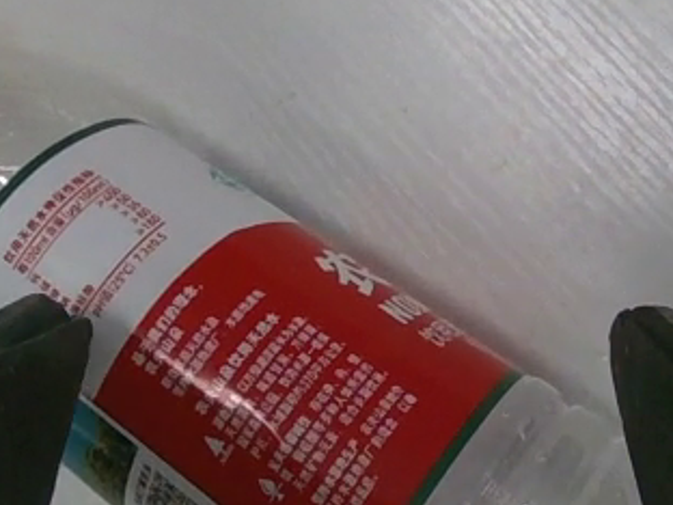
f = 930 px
I'd like to know the distance between point <201, 484> and point <658, 63>. Measure in cm. Answer in JSON. -> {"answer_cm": 11.7}
Determine the distance from point <510, 121> to point <309, 76>. Measure in cm. Answer in JSON. -> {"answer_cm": 4.7}
How far away from the viewer does point <14, 188> sit in cm? Answer in JSON. -> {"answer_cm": 16.7}
Farther one, point <296, 113> or point <658, 63>? Answer in JSON. -> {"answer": "point <296, 113>"}
distance camera point <510, 121>
Measure in cm. Answer in JSON. -> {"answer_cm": 19.2}
Which is closest to the camera between point <201, 484> and point <309, 76>? Answer in JSON. -> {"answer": "point <201, 484>"}
What's the distance from my viewpoint to point <544, 78> in cm? Answer in JSON. -> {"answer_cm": 18.9}
If you stretched a string from point <14, 188> straight to point <296, 113>, how long would it be in cm? Answer in JSON. -> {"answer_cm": 6.8}
